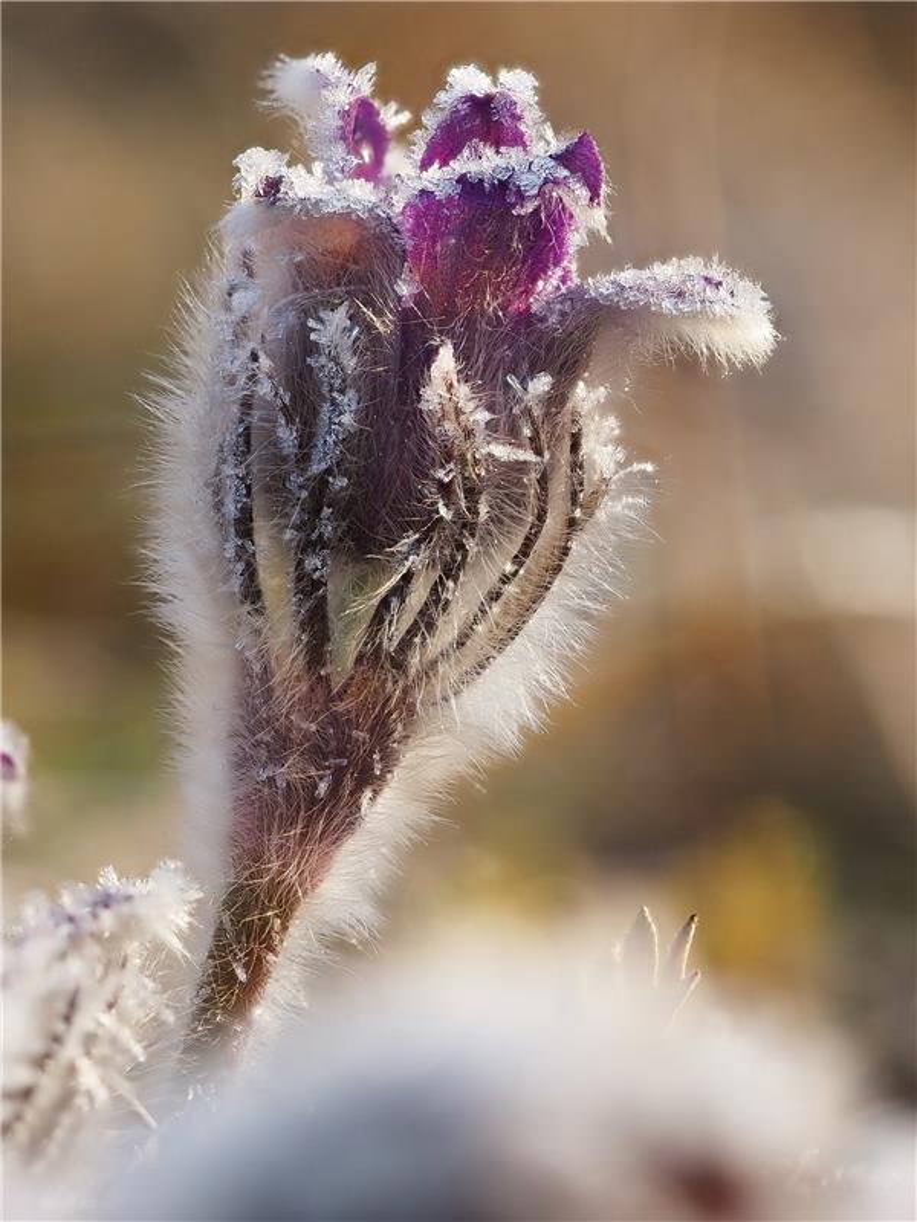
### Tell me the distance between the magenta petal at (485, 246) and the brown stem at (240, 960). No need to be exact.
5 centimeters

